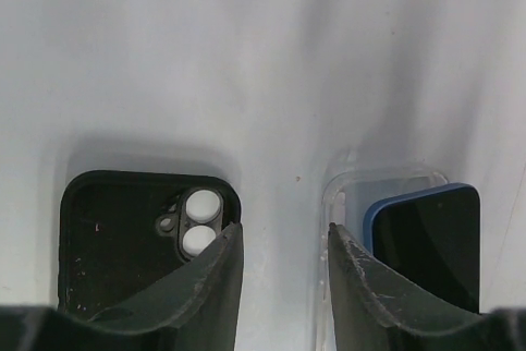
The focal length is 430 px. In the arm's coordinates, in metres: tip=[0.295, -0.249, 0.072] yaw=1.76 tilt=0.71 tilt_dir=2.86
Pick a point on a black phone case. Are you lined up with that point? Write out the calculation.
Black phone case: pixel (113, 251)
Going straight down, the gripper lands at: (238, 190)
Offset right in the picture ≈ -0.057 m
Offset up in the picture ≈ -0.022 m
Picture right, in the arm's axes = (cos(yaw), sin(yaw)) = (cos(1.76), sin(1.76)) = (-0.188, 0.982)
Picture up, in the arm's axes = (-sin(yaw), cos(yaw)) = (-0.982, -0.188)
Move = offset right × picture right + offset up × picture up = -0.057 × (-0.188, 0.982) + (-0.022) × (-0.982, -0.188) = (0.032, -0.052) m
New position = tip + move = (0.295, -0.249) + (0.032, -0.052) = (0.327, -0.301) m
Distance to move = √(0.032² + (-0.052)²) = 0.061 m
Lined up (within 0.02 m)? 0.061 ≥ 0.02, so no
